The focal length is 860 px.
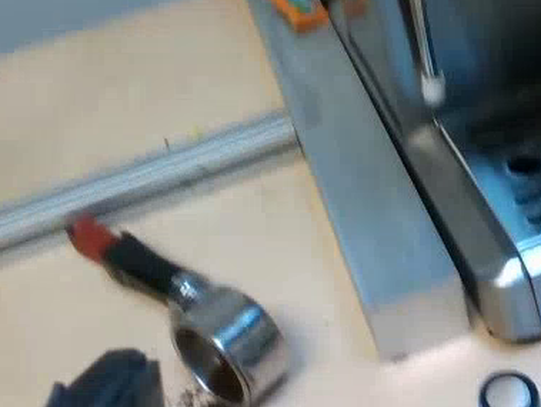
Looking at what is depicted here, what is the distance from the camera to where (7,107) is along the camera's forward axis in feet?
2.503

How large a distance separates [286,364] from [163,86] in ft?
1.095

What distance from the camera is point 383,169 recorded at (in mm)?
499

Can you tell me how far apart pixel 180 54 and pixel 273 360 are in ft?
1.231

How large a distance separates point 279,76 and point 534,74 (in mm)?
177

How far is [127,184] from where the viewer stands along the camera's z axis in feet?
1.956

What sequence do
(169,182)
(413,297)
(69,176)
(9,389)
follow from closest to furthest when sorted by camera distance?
(413,297), (9,389), (169,182), (69,176)

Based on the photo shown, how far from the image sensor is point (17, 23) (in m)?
1.234

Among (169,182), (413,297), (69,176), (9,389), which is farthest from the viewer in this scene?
(69,176)

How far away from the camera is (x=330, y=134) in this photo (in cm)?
53.4

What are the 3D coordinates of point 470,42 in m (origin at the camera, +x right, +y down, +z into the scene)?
(0.111, -0.090, 0.477)

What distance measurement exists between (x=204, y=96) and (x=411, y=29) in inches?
10.40

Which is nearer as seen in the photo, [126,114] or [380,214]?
[380,214]

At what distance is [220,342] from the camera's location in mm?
434

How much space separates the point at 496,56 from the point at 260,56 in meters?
0.269

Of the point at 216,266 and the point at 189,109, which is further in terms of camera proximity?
the point at 189,109

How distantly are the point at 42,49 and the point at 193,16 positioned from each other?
14.5cm

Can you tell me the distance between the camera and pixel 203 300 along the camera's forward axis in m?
0.460

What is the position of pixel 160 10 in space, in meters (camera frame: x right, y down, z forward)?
(-0.101, -0.178, 0.815)

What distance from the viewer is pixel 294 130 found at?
22.82 inches

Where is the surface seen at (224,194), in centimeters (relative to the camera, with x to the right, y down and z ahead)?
(-3.2, -0.6, 60.4)

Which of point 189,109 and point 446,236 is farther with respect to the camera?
point 189,109

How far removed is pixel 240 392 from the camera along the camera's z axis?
0.463 metres
